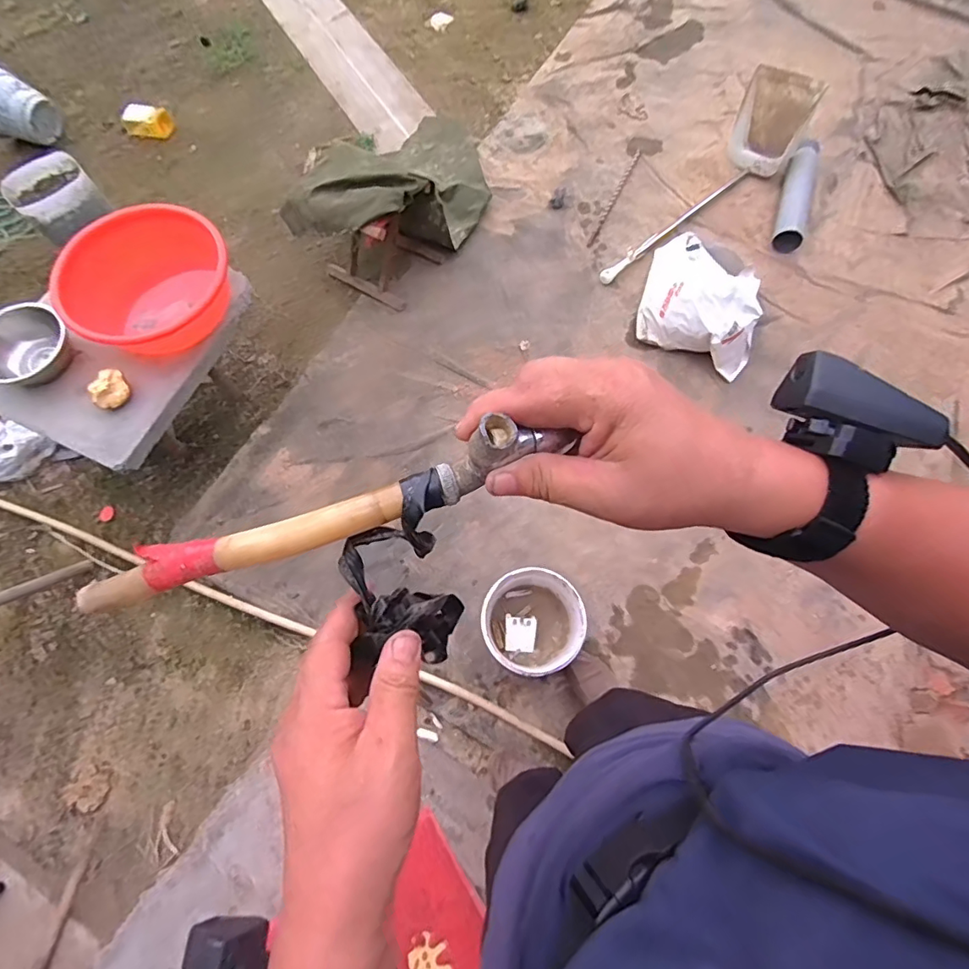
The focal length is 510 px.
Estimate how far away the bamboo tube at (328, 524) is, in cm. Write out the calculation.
Endpoints: (81, 611), (559, 430)
Real size ≈ 27.8 cm
Size in pixels = √((559 - 81)² + (611 - 430)²) = 511 px
Depth = focal length × real size / size in pixels = 510 × 27.8 / 511 = 27.7 cm
